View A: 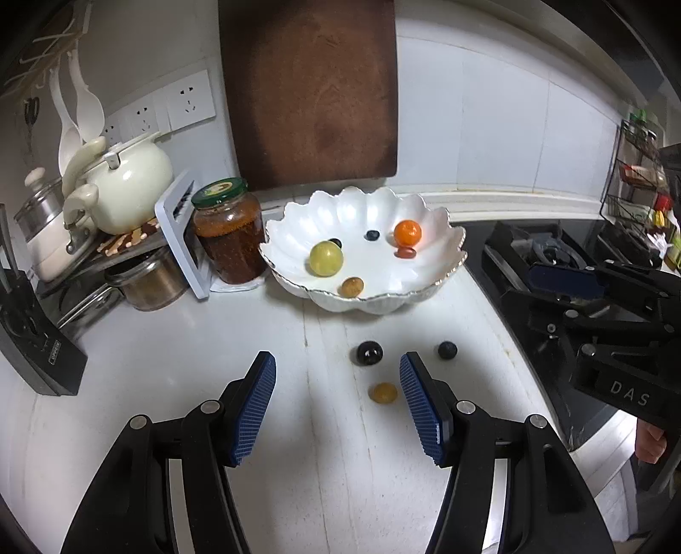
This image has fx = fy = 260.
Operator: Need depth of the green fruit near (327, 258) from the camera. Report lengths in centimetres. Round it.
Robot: 35 cm
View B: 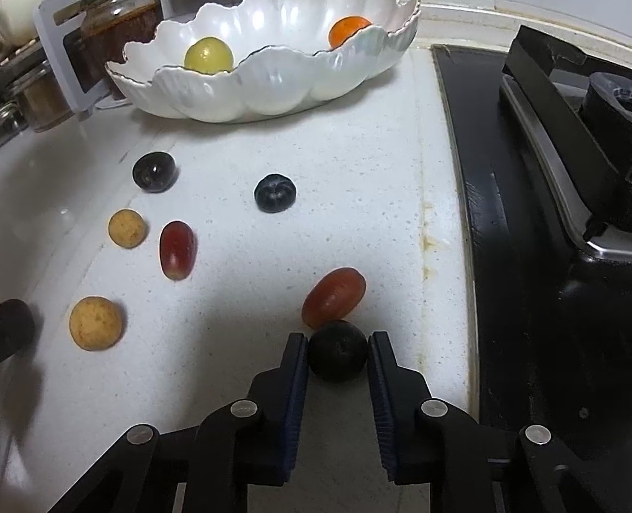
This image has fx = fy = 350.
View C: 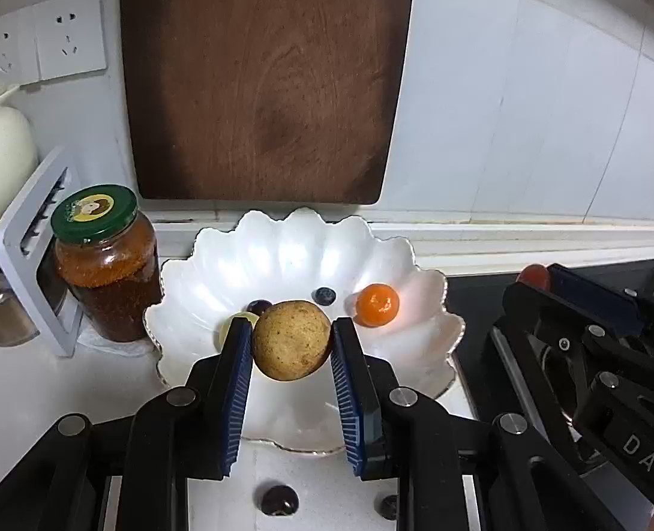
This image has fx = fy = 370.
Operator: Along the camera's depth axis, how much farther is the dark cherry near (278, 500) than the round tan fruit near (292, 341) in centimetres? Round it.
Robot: 12 cm
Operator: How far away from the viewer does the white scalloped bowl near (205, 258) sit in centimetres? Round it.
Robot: 37 cm
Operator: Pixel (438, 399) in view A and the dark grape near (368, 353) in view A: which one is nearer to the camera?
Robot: pixel (438, 399) in view A
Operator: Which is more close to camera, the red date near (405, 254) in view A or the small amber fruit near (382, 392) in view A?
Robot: the small amber fruit
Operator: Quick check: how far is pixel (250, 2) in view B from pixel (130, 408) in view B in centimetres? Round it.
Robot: 43 cm
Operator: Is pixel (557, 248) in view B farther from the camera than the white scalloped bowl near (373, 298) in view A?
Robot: no
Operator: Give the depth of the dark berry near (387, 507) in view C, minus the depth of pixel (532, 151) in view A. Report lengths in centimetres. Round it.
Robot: -18 cm
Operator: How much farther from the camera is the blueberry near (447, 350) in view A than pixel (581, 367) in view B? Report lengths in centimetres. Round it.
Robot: 16 cm
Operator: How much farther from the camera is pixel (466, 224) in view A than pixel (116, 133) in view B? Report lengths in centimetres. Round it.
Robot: 17 cm
